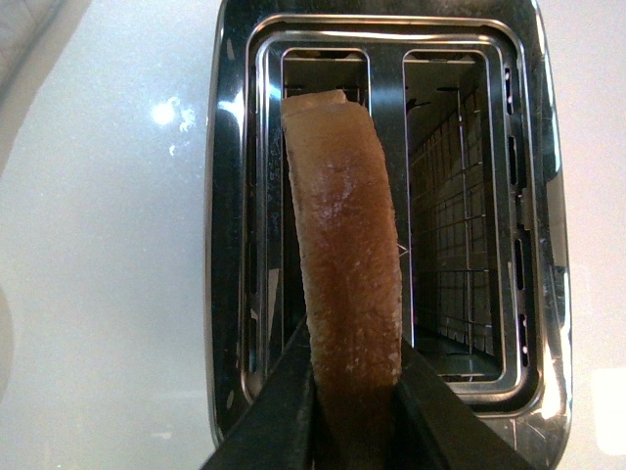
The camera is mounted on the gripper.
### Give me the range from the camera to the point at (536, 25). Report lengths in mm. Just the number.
177

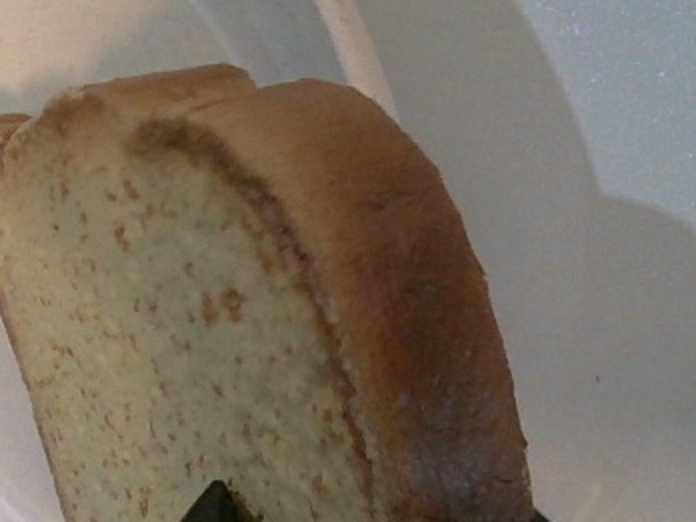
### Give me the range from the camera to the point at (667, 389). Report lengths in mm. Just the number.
123

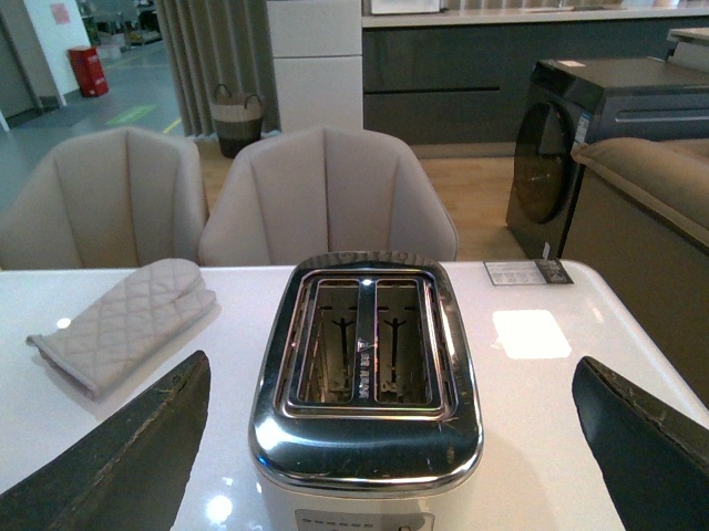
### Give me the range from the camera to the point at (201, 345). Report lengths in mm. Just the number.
620

